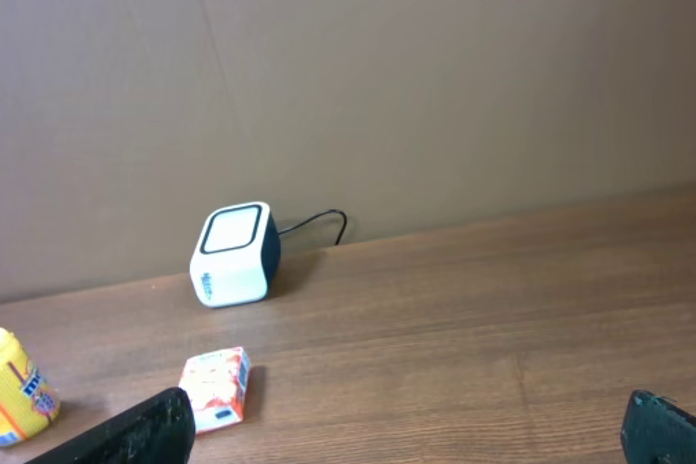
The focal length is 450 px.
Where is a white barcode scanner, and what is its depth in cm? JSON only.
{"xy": [237, 255], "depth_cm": 52.5}
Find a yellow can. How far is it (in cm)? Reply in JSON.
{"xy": [17, 404], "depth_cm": 37.8}
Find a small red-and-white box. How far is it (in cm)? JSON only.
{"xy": [215, 371], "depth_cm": 37.9}
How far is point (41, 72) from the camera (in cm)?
55.9
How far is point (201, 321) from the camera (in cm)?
52.3
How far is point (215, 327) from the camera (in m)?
0.507
